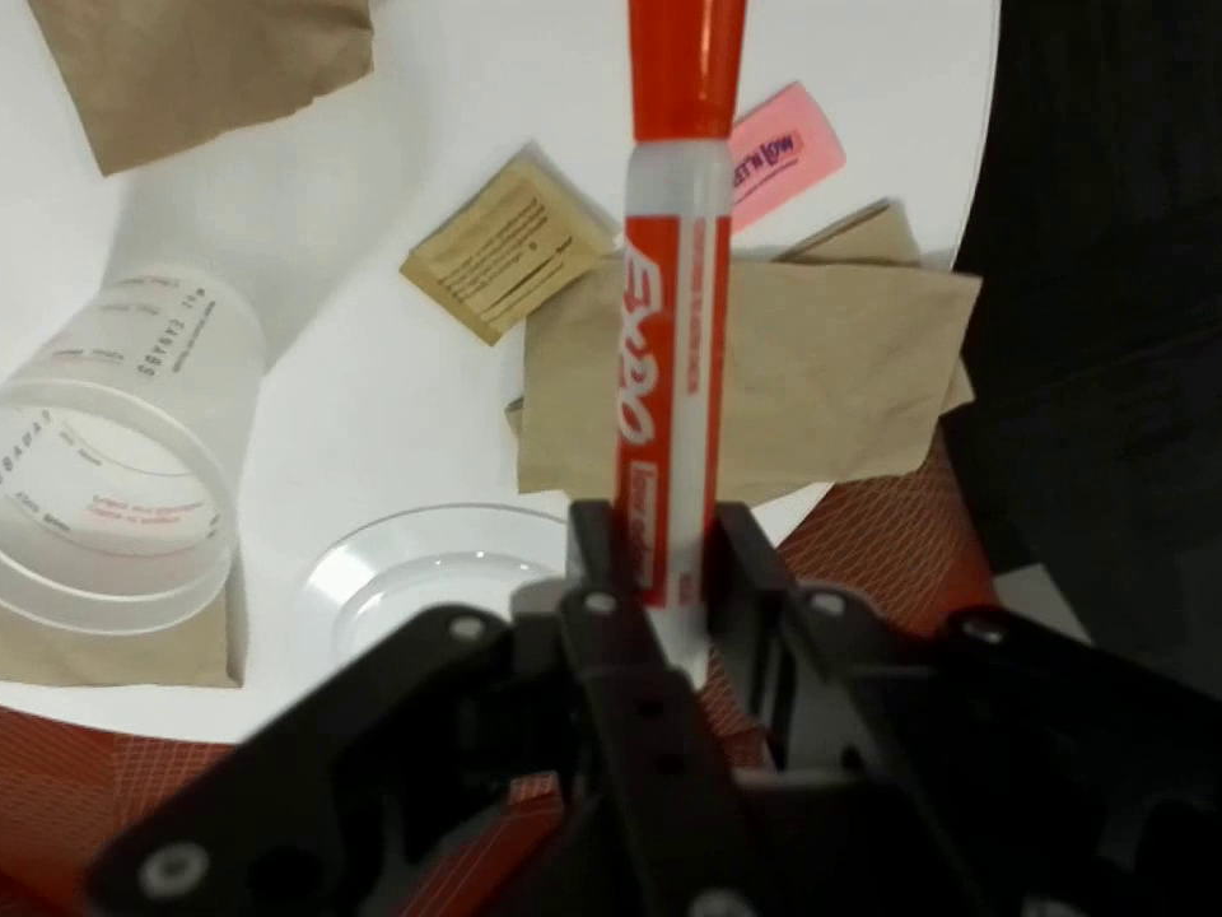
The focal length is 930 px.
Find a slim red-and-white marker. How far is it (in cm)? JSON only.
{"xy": [652, 507], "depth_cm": 15.6}
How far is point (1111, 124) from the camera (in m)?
1.077
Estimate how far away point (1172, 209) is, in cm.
113.4
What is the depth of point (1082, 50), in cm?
102.9
